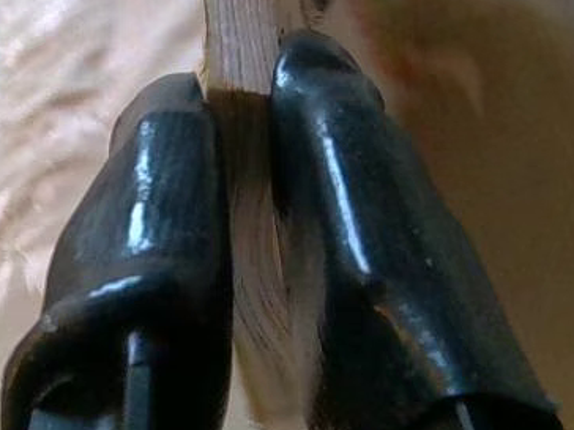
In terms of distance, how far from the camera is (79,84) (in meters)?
0.401

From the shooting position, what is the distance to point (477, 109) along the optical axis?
236 millimetres

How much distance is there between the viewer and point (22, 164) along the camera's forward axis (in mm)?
419

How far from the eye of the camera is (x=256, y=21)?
0.291 feet

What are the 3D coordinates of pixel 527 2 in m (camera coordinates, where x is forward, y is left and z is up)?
(0.232, -0.087, 0.078)

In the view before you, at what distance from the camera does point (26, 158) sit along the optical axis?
16.46 inches

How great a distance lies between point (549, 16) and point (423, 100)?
5.3cm

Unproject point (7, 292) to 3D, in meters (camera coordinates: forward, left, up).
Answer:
(0.397, 0.182, -0.050)

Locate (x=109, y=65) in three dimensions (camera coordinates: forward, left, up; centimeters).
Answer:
(38.6, 11.4, 9.5)

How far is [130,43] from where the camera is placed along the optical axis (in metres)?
0.379

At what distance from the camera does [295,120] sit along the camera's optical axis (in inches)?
2.85

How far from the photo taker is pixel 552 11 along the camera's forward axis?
226 millimetres

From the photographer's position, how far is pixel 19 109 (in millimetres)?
439

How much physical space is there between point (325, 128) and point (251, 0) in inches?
1.28

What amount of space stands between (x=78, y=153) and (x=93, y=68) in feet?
0.192
